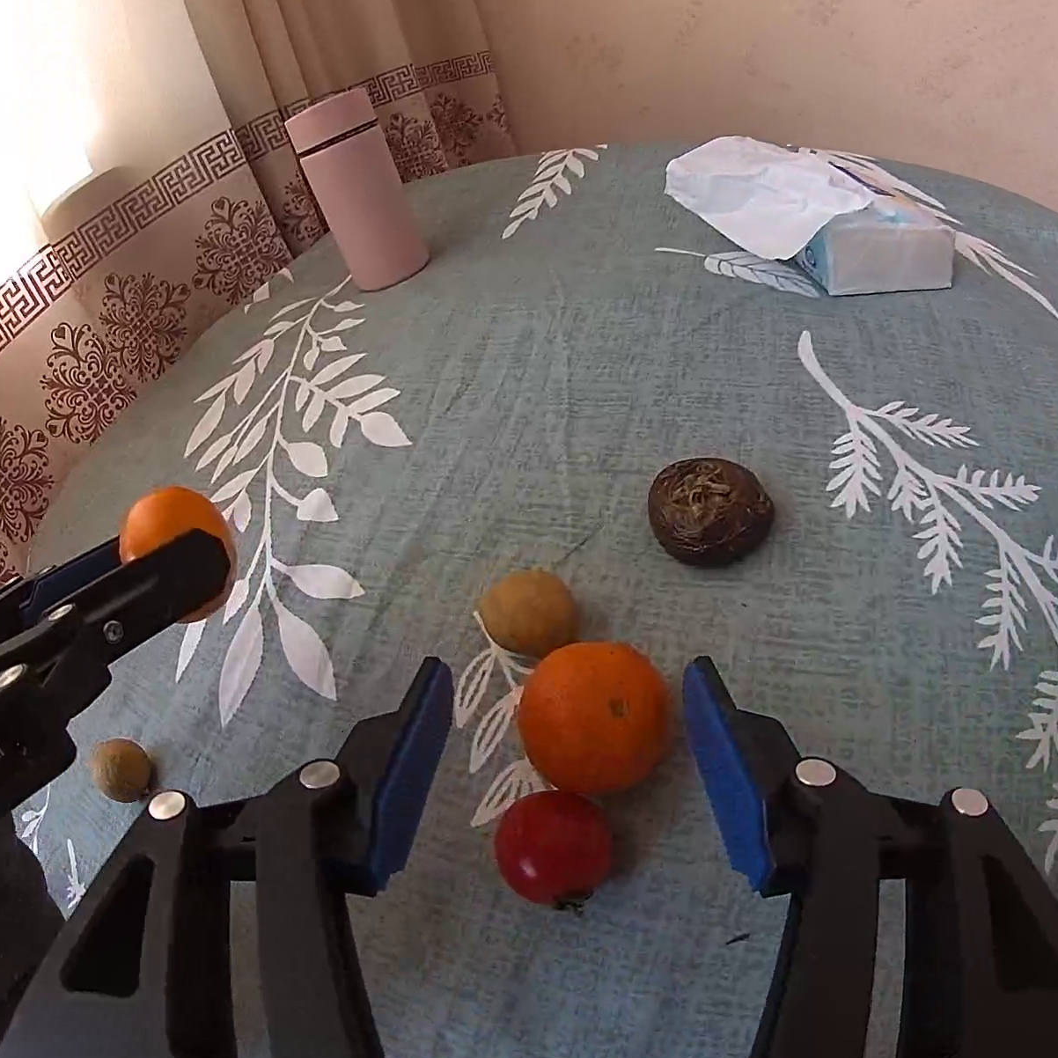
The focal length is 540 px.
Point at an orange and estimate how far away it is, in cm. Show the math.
Location: (595, 726)
Edges: (517, 717), (668, 717)
Size in the image = 668 - 517 = 151 px
True size ≈ 3.6 cm
Depth = focal length · true size / size in the image = 540 · 3.6 / 151 = 12.9 cm
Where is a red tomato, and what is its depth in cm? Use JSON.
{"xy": [551, 837], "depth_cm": 10.9}
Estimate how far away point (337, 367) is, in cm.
30.2
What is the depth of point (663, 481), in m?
0.17
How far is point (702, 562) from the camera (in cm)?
16.5
